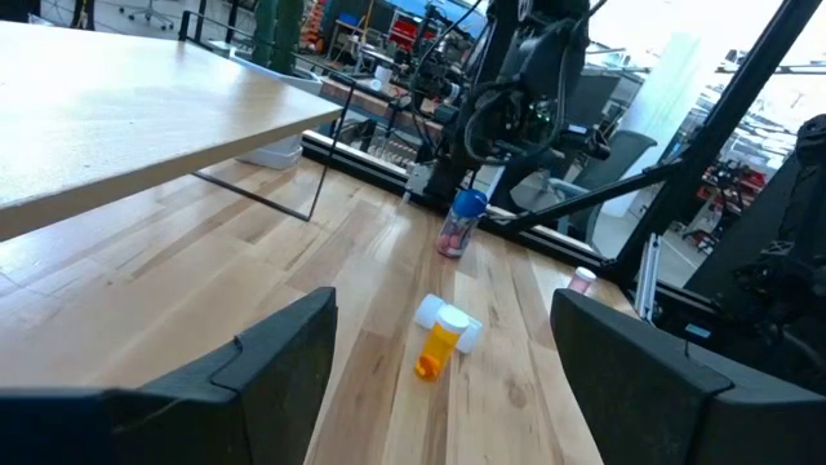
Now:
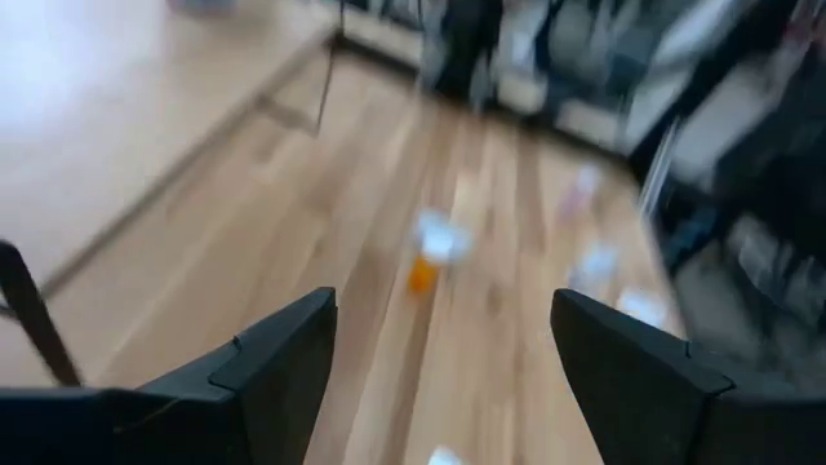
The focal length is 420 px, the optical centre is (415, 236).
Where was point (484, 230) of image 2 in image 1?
[490, 323]
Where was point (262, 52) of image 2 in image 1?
[275, 108]
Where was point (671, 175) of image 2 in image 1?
[659, 292]
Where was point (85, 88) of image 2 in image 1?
[90, 84]
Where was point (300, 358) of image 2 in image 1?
on the gripper
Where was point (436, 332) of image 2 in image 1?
[456, 425]
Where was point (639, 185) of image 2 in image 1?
[630, 298]
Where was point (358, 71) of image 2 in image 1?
[348, 184]
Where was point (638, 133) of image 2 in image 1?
[617, 248]
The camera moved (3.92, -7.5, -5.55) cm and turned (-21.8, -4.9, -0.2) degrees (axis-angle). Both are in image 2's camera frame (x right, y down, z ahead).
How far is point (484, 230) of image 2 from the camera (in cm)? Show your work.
In image 1: (490, 323)
Lens distortion: small
With the camera's turn undone = (490, 323) rotated by (21.8, 4.9, 0.2) degrees = (528, 162)
Disparity in y = 162 - 230 = -68 px
Pixels from centre = 162 - 236 = -74 px
Depth = (focal length × move down - pixels from centre × move ahead) / disparity = (420 × (-7.5) - (-74) × (-5.55)) / (-68) = (-3150 - 410.7) / (-68) = -3560.7 / (-68) = 52.4 cm
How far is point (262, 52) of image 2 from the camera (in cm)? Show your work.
In image 1: (275, 108)
Lens distortion: small
With the camera's turn undone = (275, 108) rotated by (21.8, 4.9, 0.2) degrees = (289, -94)
Disparity in y = -94 - 52 = -146 px
Pixels from centre = -94 - 236 = -330 px
Depth = (focal length × move down - pixels from centre × move ahead) / disparity = (420 × (-7.5) - (-330) × (-5.55)) / (-146) = (-3150 - 1831.5) / (-146) = -4981.5 / (-146) = 34.1 cm
